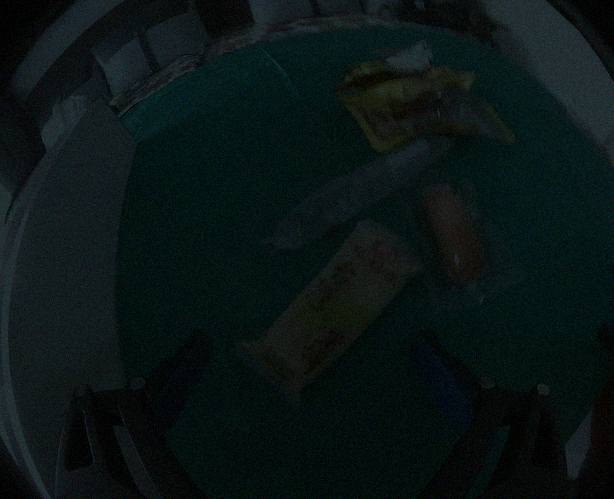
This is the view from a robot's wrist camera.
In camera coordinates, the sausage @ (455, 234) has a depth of 106mm.
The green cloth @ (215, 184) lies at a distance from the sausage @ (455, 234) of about 167mm.
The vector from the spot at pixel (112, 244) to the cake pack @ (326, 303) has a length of 195mm.
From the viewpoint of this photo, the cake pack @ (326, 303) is 109mm away.
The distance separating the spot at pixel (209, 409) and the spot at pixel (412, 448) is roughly 115mm.
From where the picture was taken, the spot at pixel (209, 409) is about 107mm away.
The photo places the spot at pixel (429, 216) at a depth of 123mm.
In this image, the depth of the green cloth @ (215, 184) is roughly 165mm.
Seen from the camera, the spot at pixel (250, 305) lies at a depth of 127mm.
